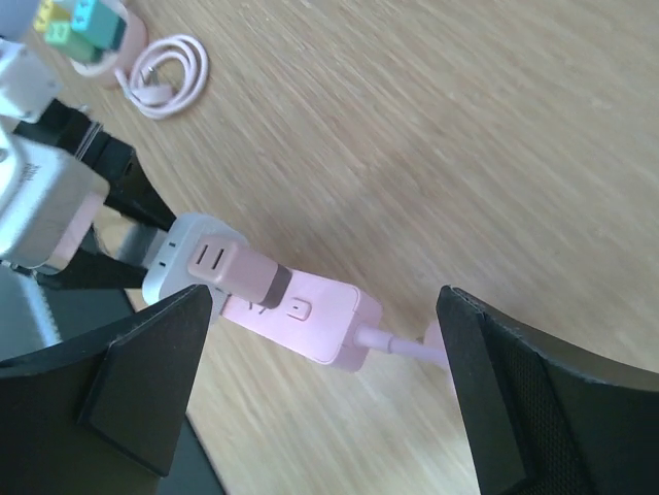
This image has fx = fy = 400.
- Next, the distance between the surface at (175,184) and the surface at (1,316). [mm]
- Approx. 315 mm.
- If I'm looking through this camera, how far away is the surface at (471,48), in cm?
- Approx. 33.6 cm.
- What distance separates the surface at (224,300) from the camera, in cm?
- Approx. 25.3 cm.
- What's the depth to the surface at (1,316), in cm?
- Approx. 52.1 cm.
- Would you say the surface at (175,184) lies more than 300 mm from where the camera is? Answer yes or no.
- Yes.
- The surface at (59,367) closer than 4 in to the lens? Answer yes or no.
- Yes.
